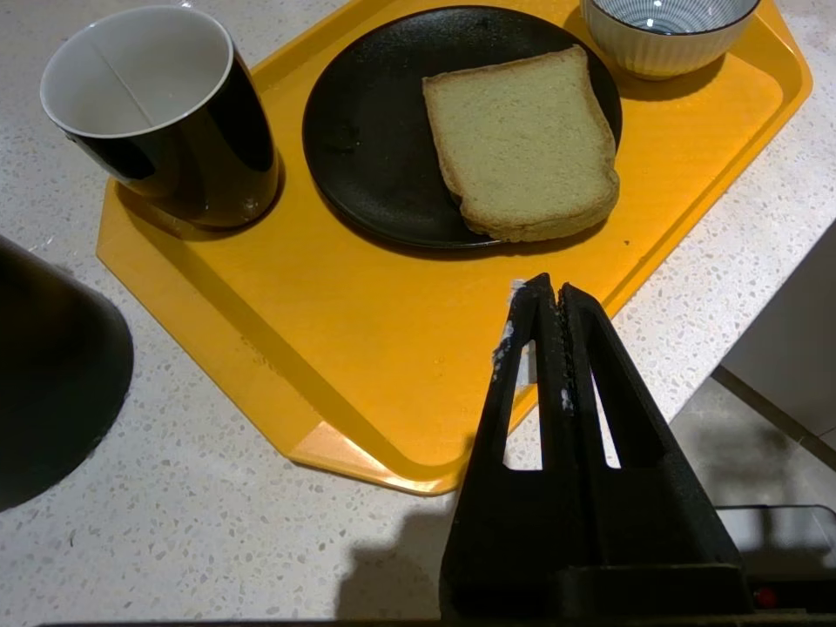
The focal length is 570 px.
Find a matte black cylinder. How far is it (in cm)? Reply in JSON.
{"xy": [16, 366], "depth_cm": 25.1}
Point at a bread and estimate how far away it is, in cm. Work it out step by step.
Location: (520, 144)
Edges: (439, 169), (611, 131)
Size in the image = √((611 - 439)² + (169 - 131)²) = 176 px
Real size ≈ 10.5 cm
Distance from the camera = focal length × real size / size in the image = 570 × 10.5 / 176 = 34.0 cm
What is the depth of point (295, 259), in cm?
34.3
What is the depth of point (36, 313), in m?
0.261
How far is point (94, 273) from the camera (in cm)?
34.5
